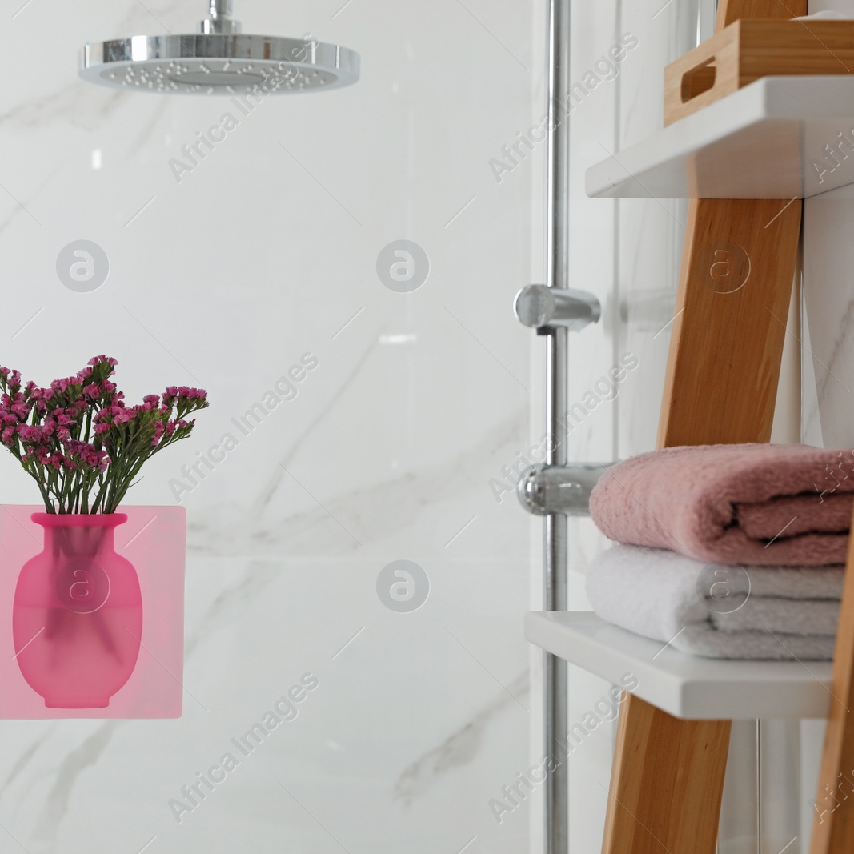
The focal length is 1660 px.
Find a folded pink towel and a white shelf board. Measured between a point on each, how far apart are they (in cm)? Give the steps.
Folded pink towel: pixel (734, 503), depth ≈ 140.0 cm
White shelf board: pixel (683, 672), depth ≈ 136.8 cm
Gap in the image plane ≈ 14.8 cm
Depth gap = 140.0 − 136.8 = 3.2 cm
Distance = √(gap in the image plane² + depth gap²) = √(14.8² + 3.2²) = 15.1 cm
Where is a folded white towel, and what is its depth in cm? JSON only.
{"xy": [719, 604], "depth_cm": 141.7}
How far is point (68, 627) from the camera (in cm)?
200.0
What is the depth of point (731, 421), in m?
1.699
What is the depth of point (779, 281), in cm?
167.9
